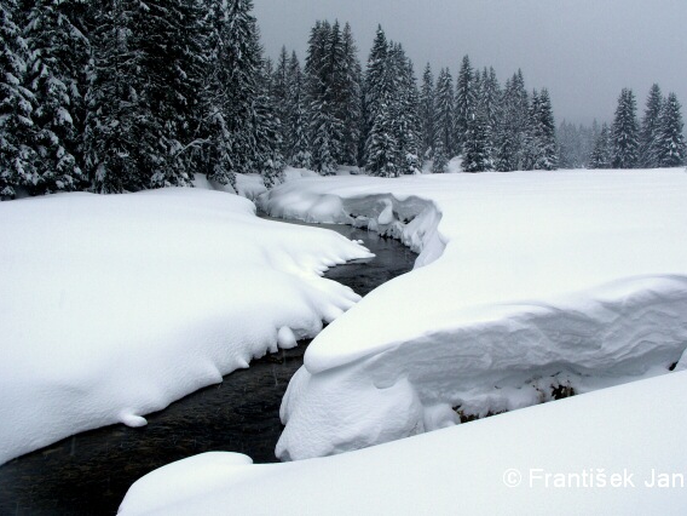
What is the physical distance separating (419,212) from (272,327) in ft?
44.1

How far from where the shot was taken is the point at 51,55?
18.0 metres

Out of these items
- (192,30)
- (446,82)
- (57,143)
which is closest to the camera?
(57,143)

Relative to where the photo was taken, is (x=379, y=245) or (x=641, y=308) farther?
(x=379, y=245)

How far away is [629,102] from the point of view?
154 feet

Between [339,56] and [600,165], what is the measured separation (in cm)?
3347

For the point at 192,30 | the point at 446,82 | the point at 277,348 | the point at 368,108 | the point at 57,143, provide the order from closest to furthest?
the point at 277,348 → the point at 57,143 → the point at 192,30 → the point at 368,108 → the point at 446,82

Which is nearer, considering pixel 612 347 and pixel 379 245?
pixel 612 347

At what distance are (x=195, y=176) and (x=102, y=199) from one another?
39.0 ft

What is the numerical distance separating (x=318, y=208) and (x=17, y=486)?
78.0 feet

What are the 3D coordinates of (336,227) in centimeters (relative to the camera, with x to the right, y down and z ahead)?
(-38, -183, 2655)

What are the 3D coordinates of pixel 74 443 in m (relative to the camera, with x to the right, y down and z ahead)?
(-3.87, 2.68, 6.59)

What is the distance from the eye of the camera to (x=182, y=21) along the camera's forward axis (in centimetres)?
2356

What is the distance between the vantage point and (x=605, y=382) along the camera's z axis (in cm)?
634

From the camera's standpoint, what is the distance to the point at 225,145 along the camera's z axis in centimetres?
2711

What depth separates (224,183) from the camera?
28486 mm

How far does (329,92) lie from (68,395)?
3826 centimetres

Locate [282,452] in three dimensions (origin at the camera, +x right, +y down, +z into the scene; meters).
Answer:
(-0.82, 2.63, 6.09)

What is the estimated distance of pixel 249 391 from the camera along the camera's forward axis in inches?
318

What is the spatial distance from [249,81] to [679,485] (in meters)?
33.2

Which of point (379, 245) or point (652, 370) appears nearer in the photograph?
point (652, 370)

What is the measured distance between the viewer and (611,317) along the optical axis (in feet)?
20.1

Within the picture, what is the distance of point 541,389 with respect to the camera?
626 centimetres
